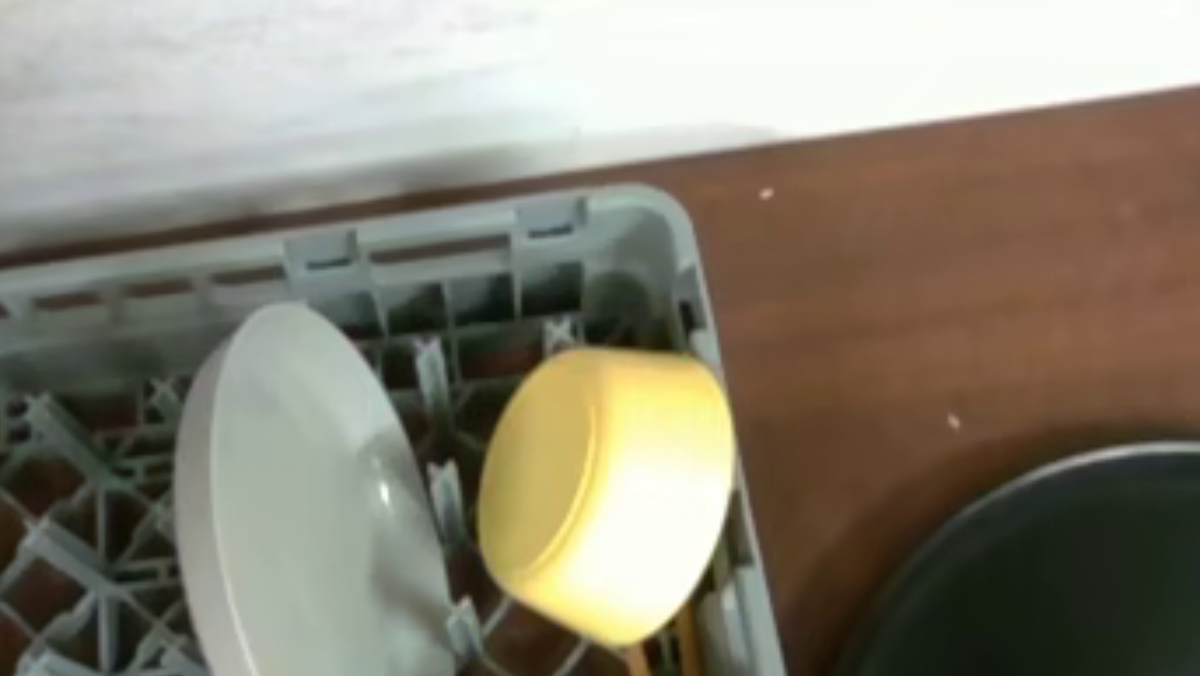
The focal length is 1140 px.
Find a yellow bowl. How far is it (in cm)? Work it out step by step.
Position in the image: (610, 471)
Endpoints: (561, 621), (649, 355)
Size in pixels = sqrt((649 - 561)^2 + (621 - 355)^2) = 280 px
Real size ≈ 10.2 cm
Depth = focal length * real size / size in pixels = 1140 * 10.2 / 280 = 41.5 cm
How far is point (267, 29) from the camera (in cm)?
46.6
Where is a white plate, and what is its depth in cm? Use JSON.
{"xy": [306, 523], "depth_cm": 42.9}
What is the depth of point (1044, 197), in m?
0.577
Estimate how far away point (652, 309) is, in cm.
49.1
